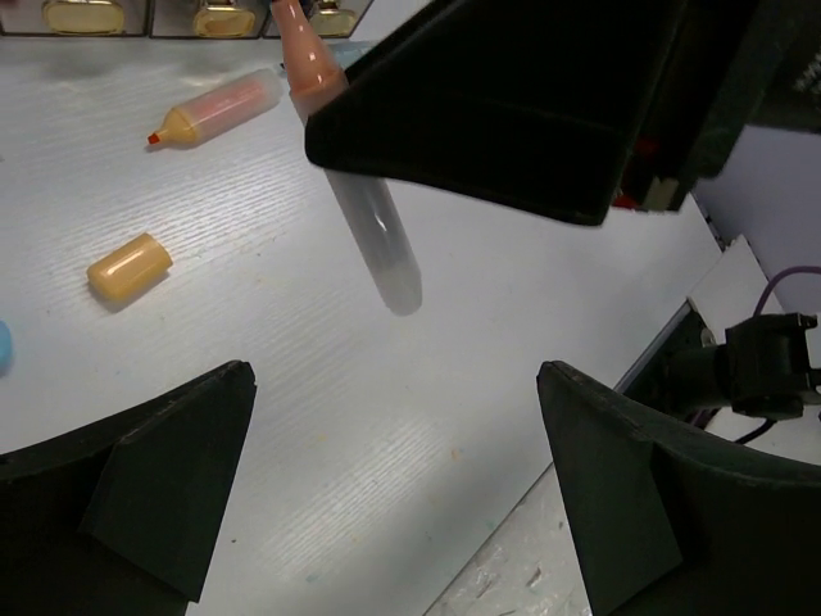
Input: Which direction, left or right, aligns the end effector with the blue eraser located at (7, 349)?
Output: Left.
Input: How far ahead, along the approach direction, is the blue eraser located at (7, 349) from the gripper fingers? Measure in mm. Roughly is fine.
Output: 60 mm.
